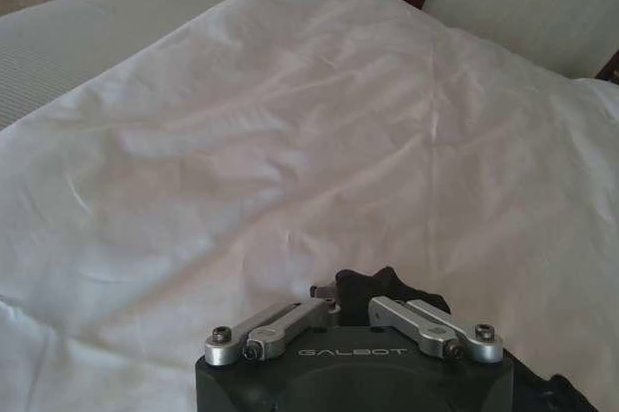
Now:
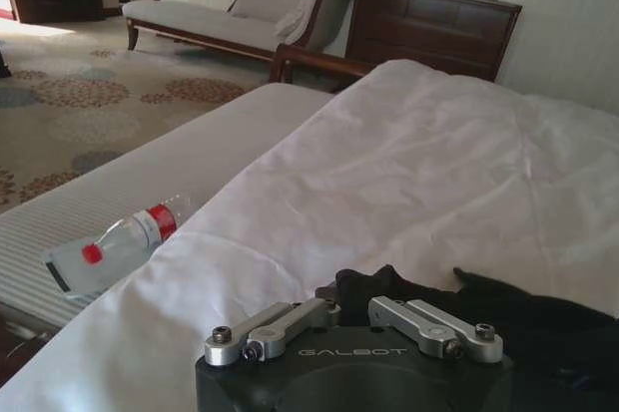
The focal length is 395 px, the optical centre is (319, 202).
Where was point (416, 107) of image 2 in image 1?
[322, 30]
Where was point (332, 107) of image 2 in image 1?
[207, 20]
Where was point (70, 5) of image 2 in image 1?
out of view
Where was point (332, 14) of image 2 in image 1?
out of view
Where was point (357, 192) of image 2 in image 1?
[204, 158]
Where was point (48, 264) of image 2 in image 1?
out of view
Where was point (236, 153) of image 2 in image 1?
[81, 67]
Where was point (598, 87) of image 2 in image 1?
[521, 24]
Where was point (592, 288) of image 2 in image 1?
[474, 304]
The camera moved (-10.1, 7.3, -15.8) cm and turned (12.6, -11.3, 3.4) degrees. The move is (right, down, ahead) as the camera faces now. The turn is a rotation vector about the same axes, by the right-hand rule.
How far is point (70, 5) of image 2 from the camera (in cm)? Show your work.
In image 1: out of view, so can't triangulate
Depth ≈ 395.1 cm
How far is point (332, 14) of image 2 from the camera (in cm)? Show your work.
In image 1: out of view, so can't triangulate
Depth ≈ 295.7 cm
